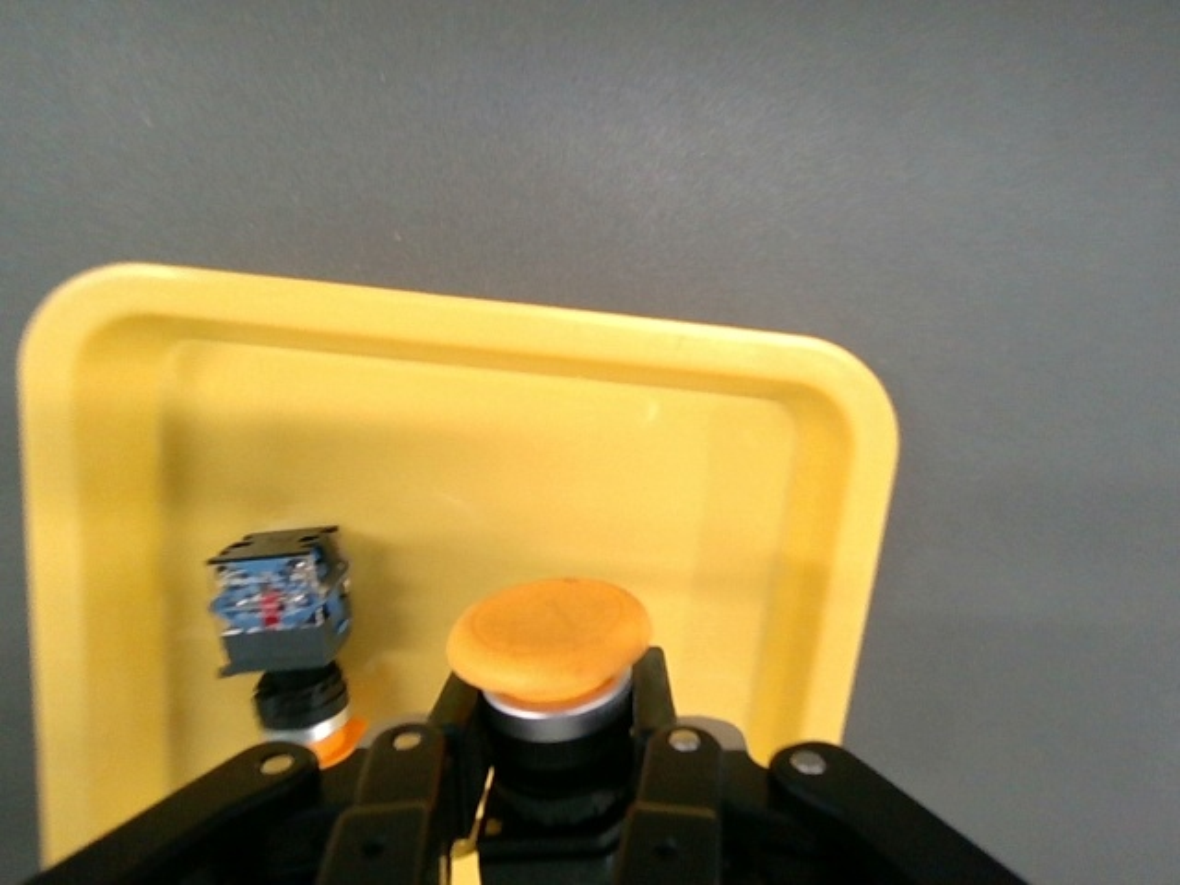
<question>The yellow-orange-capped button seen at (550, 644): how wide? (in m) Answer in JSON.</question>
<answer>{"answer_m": 0.039}</answer>
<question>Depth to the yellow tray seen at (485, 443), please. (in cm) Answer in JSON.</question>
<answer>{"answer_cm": 24.6}</answer>
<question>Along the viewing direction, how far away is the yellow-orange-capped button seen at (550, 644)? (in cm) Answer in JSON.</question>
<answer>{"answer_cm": 12.9}</answer>
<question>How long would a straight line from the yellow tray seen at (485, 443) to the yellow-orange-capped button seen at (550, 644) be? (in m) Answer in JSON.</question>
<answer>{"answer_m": 0.127}</answer>
